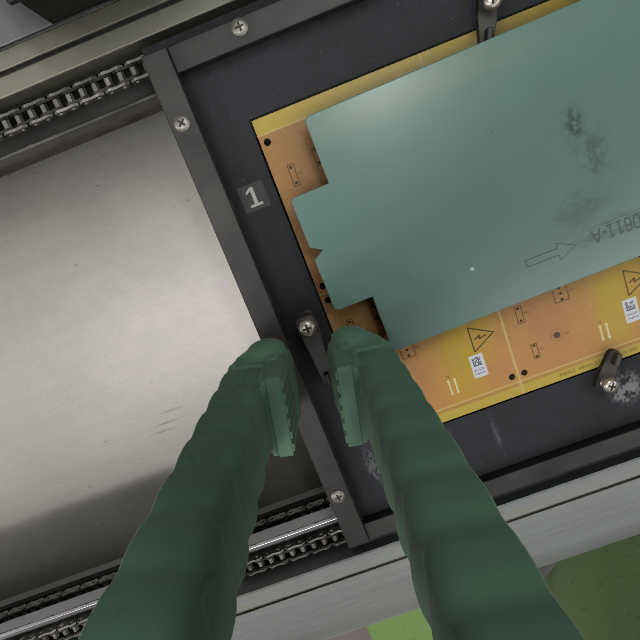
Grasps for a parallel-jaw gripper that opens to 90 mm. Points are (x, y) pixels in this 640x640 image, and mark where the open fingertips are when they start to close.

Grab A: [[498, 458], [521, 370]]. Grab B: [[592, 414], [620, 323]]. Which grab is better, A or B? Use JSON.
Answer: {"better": "B", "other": "misses"}

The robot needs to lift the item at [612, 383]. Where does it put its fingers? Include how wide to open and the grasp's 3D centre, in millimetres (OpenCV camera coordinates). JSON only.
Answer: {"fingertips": [[575, 368], [636, 371]], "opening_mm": 31, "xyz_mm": [142, 25, 263]}

